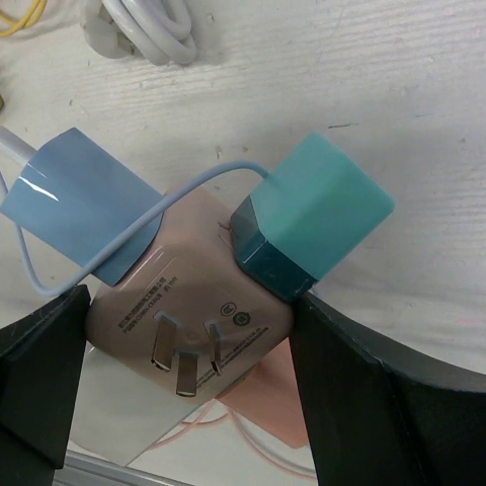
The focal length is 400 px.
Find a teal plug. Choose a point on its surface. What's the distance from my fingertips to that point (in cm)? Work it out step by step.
Where the fingertips would meet: pixel (188, 297), depth: about 14.9 cm
Teal plug: pixel (304, 218), depth: about 11.6 cm
Forward = object depth - fingertip depth = 11.6 - 14.9 = -3.3 cm
Right of the fingertips: about 3.4 cm
Down from the fingertips: about -2.7 cm
Total distance = sqrt(forward^2 + right^2 + down^2) = sqrt((-3.3)^2 + 3.4^2 + (-2.7)^2) = 5.5 cm
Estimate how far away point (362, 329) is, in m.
0.101
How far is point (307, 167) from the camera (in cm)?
12.1
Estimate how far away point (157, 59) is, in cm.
18.5
